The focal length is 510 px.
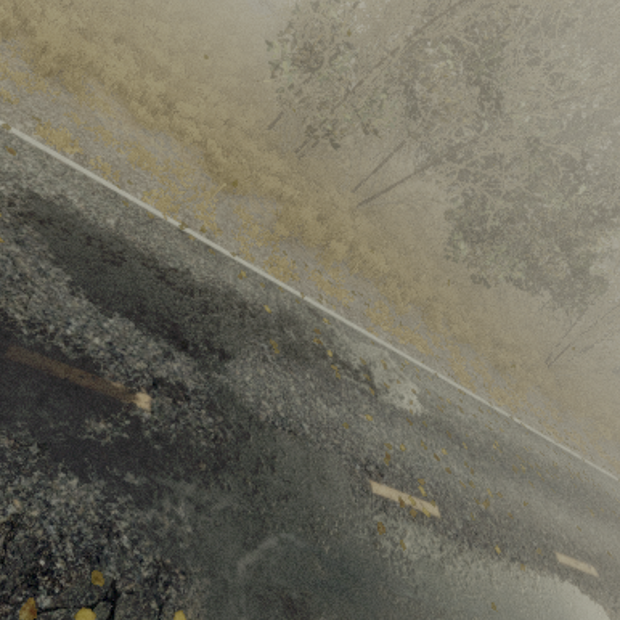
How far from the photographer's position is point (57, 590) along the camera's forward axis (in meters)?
3.88

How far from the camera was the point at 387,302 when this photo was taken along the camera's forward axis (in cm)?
1315

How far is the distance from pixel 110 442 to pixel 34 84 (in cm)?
647

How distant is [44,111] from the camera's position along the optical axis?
25.1 ft

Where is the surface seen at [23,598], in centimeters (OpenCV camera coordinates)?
(-202, 200, 370)

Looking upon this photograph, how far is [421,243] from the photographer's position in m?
17.7

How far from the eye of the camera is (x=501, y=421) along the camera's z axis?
42.5ft

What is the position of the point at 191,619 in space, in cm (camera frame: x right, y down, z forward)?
(-100, 254, 452)

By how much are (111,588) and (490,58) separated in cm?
1264

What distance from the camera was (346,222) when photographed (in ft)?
44.9

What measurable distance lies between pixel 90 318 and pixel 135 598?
272 centimetres

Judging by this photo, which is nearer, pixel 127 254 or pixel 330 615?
pixel 330 615

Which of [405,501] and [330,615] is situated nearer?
[330,615]

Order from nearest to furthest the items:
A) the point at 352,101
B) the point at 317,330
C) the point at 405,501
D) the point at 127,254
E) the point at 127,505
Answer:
the point at 127,505 → the point at 127,254 → the point at 405,501 → the point at 317,330 → the point at 352,101

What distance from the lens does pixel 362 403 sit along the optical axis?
8627 mm

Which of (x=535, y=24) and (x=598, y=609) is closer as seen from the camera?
(x=598, y=609)

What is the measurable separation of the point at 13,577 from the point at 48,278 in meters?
2.91

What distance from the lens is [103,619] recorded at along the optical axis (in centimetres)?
402

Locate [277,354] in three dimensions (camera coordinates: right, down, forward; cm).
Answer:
(-52, 62, 775)

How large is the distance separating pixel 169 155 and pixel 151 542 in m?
7.38

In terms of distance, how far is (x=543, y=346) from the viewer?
72.2 feet

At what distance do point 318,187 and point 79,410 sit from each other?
443 inches

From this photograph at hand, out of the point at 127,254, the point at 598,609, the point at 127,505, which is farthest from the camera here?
the point at 598,609
